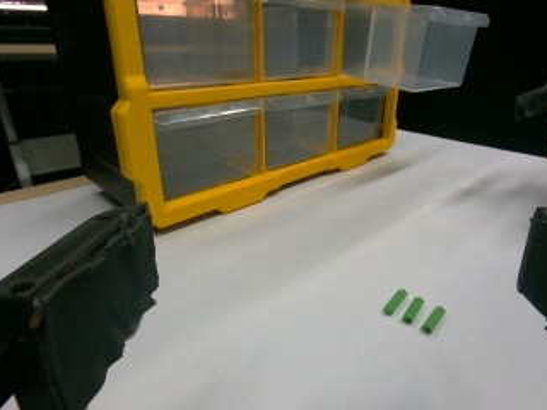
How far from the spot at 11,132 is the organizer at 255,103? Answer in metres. 1.459 m
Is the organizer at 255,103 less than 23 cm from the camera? no
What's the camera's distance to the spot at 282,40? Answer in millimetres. 373 mm
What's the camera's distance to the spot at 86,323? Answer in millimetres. 69 mm
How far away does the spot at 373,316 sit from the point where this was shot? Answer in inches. 9.2 in
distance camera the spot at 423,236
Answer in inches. 12.9 in
